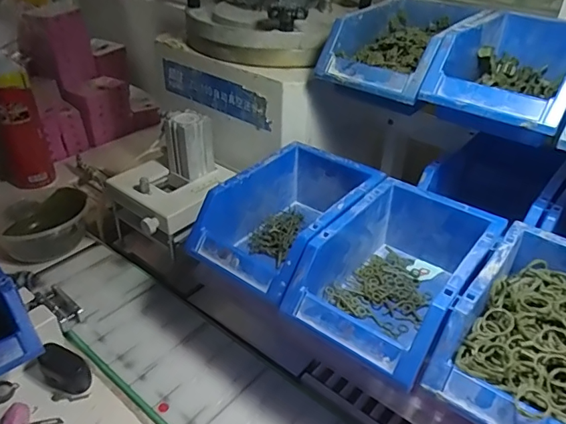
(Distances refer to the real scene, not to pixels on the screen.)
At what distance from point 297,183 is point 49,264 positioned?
382mm

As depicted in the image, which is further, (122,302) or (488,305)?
(122,302)

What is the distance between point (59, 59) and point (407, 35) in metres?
0.629

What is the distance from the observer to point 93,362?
52.1 centimetres

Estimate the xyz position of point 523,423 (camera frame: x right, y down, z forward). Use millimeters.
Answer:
(159, 140, 319)

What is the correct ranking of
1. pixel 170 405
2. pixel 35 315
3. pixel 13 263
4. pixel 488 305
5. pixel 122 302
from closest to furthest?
pixel 488 305 < pixel 170 405 < pixel 35 315 < pixel 122 302 < pixel 13 263

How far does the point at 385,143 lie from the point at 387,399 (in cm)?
41.7

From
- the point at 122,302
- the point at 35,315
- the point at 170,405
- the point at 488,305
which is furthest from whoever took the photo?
the point at 122,302

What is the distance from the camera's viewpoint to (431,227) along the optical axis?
477mm

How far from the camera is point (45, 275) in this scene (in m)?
0.639

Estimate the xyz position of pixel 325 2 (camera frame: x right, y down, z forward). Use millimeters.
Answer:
(56, -278, 640)

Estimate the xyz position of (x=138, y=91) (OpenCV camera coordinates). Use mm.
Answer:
(-348, -290, 1163)

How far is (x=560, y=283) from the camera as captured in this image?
0.412m

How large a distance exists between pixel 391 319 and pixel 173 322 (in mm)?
259

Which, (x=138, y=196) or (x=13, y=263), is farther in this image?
(x=13, y=263)

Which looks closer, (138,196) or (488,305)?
(488,305)

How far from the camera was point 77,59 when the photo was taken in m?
0.893

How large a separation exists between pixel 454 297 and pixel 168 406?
297 mm

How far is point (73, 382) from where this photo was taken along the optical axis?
1.625ft

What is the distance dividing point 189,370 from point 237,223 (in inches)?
6.44

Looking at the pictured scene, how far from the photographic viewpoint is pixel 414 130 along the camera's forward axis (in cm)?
68.3

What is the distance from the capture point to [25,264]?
668 millimetres

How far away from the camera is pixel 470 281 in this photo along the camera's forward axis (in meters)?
0.369
